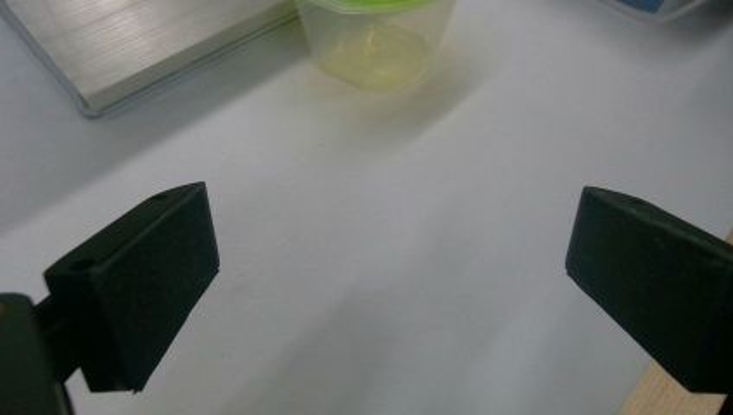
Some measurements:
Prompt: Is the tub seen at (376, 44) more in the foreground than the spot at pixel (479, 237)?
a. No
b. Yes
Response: a

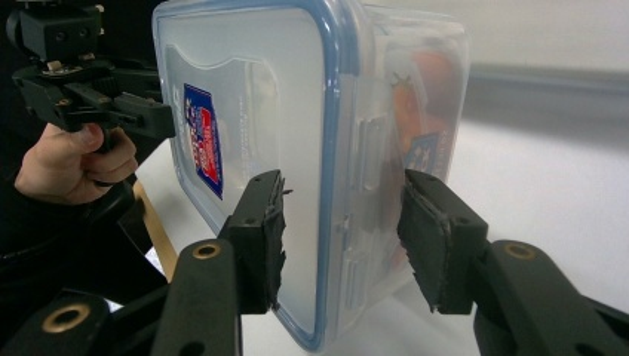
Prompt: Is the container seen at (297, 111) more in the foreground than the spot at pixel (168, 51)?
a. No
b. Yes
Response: b

